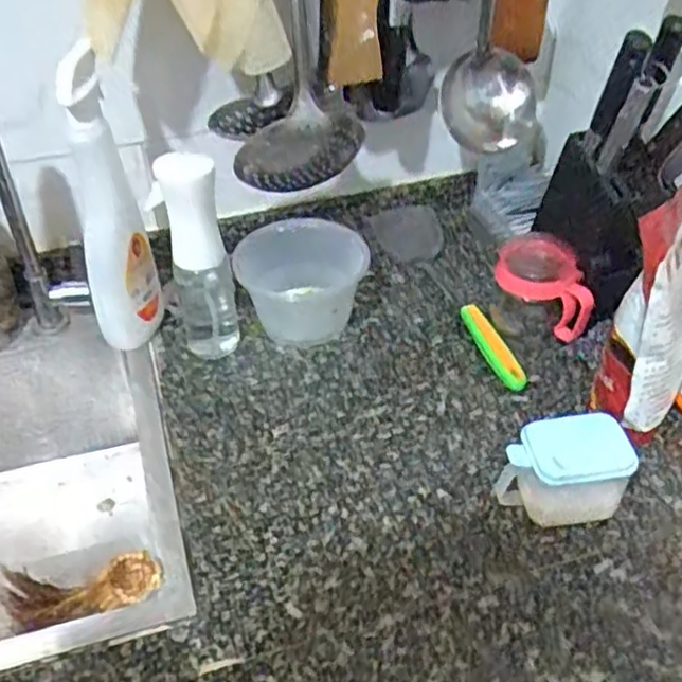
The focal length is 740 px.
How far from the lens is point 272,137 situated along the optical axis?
75.0cm

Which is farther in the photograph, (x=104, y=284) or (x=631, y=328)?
(x=104, y=284)

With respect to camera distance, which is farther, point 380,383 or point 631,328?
point 380,383

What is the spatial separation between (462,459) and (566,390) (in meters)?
0.14

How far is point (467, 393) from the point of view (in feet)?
2.47

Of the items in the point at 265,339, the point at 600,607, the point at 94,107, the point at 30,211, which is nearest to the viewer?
the point at 600,607

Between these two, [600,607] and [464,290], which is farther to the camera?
[464,290]

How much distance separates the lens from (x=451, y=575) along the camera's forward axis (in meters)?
0.60

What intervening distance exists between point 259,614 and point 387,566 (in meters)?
0.11

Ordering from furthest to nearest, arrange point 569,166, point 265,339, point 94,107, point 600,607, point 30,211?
point 30,211 > point 265,339 > point 569,166 > point 94,107 > point 600,607

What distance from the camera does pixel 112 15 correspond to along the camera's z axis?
0.62 m

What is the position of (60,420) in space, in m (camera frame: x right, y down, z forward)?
(-0.343, 0.098, 0.909)

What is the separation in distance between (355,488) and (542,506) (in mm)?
169

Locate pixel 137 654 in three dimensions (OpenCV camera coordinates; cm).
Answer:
(-15.9, 24.5, 57.2)

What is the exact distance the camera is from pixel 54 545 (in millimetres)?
889

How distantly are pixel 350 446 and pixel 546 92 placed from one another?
48.0 cm

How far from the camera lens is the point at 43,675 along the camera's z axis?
0.56 metres

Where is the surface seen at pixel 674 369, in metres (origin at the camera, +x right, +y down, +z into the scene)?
(0.279, 0.024, 0.622)

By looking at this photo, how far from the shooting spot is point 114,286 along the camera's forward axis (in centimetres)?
82.3

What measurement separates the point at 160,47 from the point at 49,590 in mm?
580

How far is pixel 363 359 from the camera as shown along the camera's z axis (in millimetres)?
803

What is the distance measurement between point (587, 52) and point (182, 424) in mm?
599

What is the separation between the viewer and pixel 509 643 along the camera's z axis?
558mm
